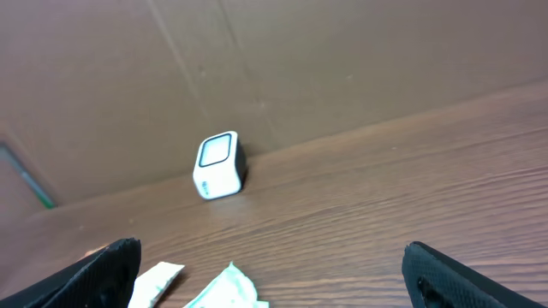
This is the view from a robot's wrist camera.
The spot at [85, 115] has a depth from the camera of 73.0 centimeters.
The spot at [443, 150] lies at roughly 43.1 centimeters from the camera.
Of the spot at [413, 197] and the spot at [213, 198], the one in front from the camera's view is the spot at [413, 197].
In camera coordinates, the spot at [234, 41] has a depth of 57.7 centimeters.
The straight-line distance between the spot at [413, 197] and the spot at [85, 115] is 78.8 centimeters.
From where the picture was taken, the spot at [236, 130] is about 67.2 centimeters away.
